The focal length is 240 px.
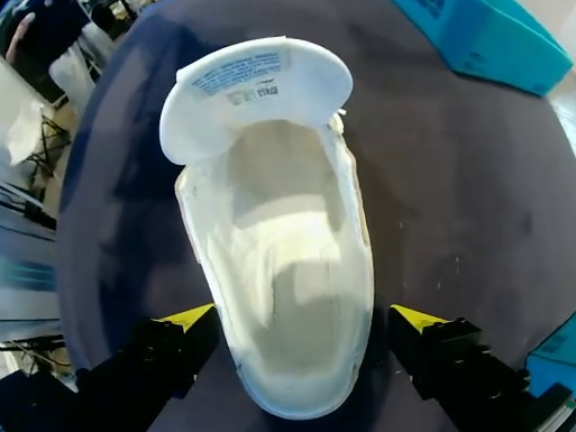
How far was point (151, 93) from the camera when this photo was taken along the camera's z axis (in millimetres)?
275

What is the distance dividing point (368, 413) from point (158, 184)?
32.0 centimetres

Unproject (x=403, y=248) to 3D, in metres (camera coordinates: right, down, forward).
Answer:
(0.103, 0.029, 0.192)

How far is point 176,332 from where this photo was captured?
0.238ft

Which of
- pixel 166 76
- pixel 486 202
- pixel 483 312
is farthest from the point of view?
pixel 166 76

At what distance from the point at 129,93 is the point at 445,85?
47.6cm

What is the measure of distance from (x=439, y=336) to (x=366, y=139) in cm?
20.0

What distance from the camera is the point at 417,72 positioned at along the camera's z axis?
24.1 cm

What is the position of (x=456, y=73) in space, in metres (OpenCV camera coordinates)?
(0.246, -0.218, 0.238)

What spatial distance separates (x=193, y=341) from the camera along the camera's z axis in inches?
3.16

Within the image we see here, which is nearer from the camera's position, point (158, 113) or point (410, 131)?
point (410, 131)

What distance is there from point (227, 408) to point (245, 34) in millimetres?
490

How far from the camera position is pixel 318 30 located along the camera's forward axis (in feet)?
0.903

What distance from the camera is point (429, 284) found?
0.595ft

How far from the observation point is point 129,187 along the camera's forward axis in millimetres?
237

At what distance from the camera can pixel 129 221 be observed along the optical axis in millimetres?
226

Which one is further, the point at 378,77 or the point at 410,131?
the point at 378,77

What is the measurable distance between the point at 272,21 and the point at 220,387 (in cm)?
49.9

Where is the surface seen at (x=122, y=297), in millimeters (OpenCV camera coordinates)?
(-187, 89, 206)

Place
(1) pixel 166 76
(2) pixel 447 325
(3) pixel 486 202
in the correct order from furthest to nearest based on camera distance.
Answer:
(1) pixel 166 76, (3) pixel 486 202, (2) pixel 447 325

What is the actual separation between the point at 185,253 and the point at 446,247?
250 millimetres

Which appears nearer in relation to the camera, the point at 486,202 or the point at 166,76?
the point at 486,202

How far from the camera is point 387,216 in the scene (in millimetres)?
201
